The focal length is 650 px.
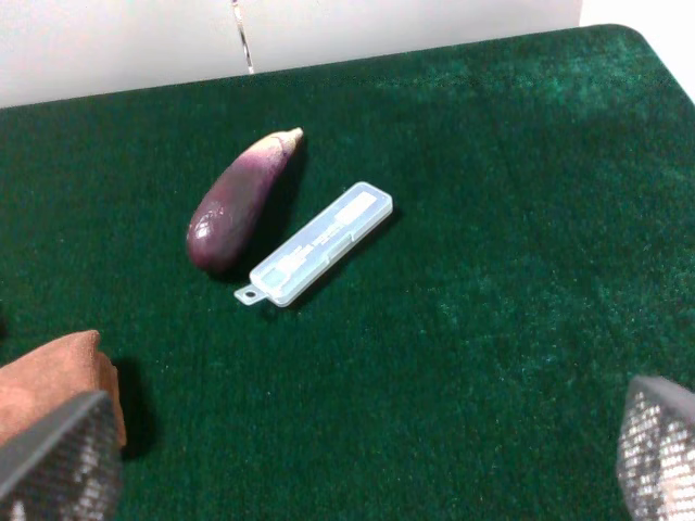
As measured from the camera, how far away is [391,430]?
390 mm

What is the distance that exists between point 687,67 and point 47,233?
564 millimetres

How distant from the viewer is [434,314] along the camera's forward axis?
1.450ft

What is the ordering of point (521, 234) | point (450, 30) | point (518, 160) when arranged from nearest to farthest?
point (521, 234)
point (518, 160)
point (450, 30)

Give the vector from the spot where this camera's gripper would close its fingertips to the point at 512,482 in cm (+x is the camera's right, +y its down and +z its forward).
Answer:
(8.8, 9.0, 24.5)

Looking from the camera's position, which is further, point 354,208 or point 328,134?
point 328,134

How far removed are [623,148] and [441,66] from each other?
0.626ft

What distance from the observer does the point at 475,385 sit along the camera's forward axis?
40.5 centimetres

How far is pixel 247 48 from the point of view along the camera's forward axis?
27.22 inches

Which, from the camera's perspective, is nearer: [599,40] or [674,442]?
[674,442]

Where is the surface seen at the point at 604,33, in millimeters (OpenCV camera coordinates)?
(252, -225, 642)

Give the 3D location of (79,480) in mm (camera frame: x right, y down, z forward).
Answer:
(-36, 29, 90)

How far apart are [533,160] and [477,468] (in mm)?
269

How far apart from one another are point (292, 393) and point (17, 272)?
247 millimetres

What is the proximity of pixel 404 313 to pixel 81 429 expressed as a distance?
0.357m

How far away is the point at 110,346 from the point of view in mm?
450

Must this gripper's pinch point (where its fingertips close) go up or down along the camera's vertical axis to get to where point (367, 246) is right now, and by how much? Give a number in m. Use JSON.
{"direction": "up", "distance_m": 0.044}

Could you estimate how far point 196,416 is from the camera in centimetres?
40.9

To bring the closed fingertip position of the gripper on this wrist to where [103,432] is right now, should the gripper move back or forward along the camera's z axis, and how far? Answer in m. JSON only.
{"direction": "back", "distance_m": 0.023}

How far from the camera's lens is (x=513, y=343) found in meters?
0.422

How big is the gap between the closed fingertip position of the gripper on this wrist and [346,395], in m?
0.293

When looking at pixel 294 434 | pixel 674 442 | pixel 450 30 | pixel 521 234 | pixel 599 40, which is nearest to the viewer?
pixel 674 442

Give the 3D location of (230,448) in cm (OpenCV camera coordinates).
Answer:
(-6.8, 11.0, 39.3)

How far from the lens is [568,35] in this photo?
2.116 feet

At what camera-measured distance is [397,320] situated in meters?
0.441

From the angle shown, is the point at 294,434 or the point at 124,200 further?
the point at 124,200

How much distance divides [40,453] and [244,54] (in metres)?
0.660
